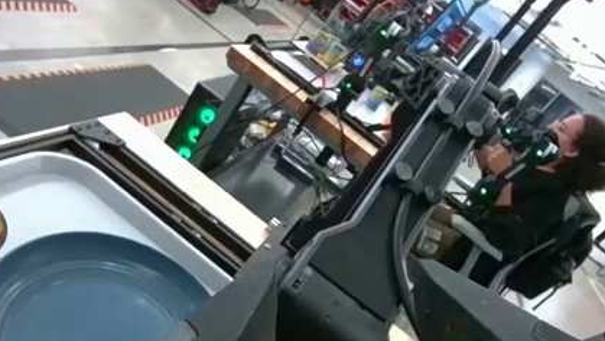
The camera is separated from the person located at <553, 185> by 1.8 m.
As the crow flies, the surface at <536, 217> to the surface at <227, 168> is 1.5 m.
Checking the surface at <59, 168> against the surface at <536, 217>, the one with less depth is the surface at <59, 168>.
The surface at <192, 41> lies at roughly 4.1 m from the camera.
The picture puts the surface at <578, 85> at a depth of 4.6 m.
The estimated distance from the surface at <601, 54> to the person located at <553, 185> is 3.5 m.
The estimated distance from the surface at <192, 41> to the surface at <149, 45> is 0.7 m.
